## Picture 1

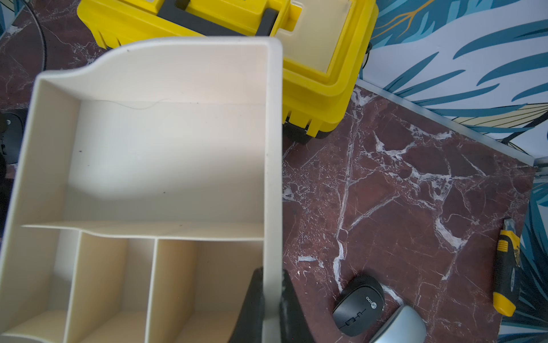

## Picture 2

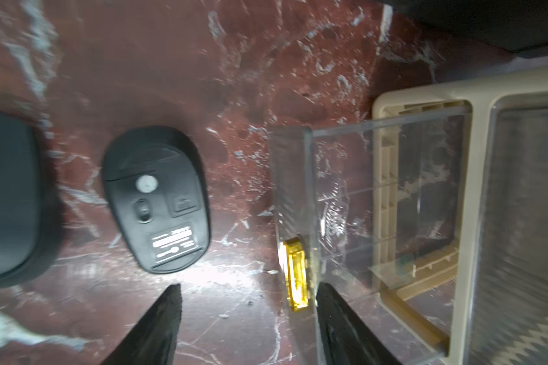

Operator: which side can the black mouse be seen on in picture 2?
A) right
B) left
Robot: B) left
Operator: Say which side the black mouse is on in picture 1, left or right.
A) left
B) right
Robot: B) right
